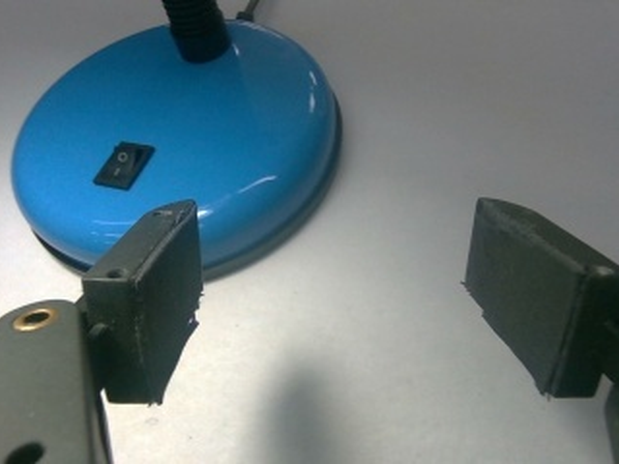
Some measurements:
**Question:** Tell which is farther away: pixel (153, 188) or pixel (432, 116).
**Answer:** pixel (432, 116)

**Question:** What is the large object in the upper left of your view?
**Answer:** It looks like the round blue base of a desk lamp, with a black neck rising from it.

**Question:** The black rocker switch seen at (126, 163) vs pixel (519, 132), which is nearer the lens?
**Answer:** the black rocker switch seen at (126, 163)

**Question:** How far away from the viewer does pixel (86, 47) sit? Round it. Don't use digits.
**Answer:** ten inches

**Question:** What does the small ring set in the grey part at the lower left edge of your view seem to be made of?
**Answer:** Brass-coloured metal

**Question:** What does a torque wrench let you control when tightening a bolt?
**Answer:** How tightly it's turned

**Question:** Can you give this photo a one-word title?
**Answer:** Gripper

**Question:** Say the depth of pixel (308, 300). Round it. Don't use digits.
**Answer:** six inches

